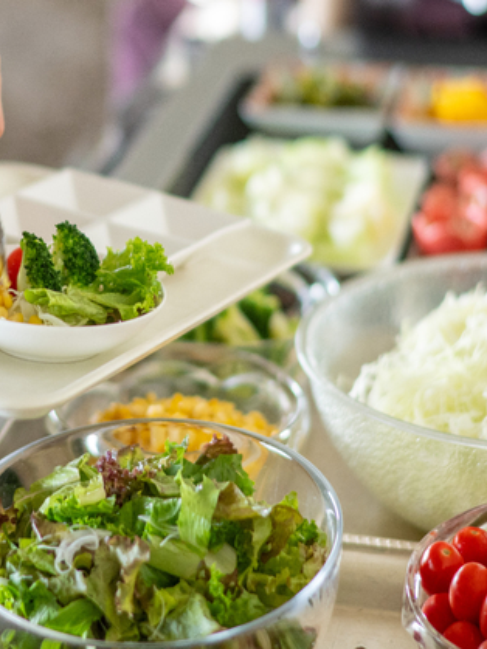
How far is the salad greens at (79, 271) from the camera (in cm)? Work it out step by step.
Opposite edges: (22, 272), (172, 272)
Actual size: about 13.6 cm
Size in the image = 172 - 22 = 150 px
Focal length: about 950 px
Distance from the camera = focal length * actual size / size in the image = 950 * 13.6 / 150 = 86.1 cm
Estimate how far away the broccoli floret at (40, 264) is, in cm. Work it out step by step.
Opposite edges: (30, 232), (46, 288)
Actual size: about 5.3 cm
Size in the image = sqrt((46 - 30)^2 + (288 - 232)^2) = 58 px
Distance from the camera = focal length * actual size / size in the image = 950 * 5.3 / 58 = 86.8 cm
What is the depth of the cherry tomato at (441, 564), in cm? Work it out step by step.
Opposite edges: (453, 545), (426, 592)
Actual size: about 4.6 cm
Size in the image = sqrt((453 - 426)^2 + (592 - 545)^2) = 54 px
Distance from the camera = focal length * actual size / size in the image = 950 * 4.6 / 54 = 80.9 cm
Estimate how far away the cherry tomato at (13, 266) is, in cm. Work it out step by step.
Opposite edges: (16, 247), (10, 288)
Actual size: about 3.9 cm
Size in the image = sqrt((16 - 10)^2 + (288 - 247)^2) = 41 px
Distance from the camera = focal length * actual size / size in the image = 950 * 3.9 / 41 = 90.4 cm
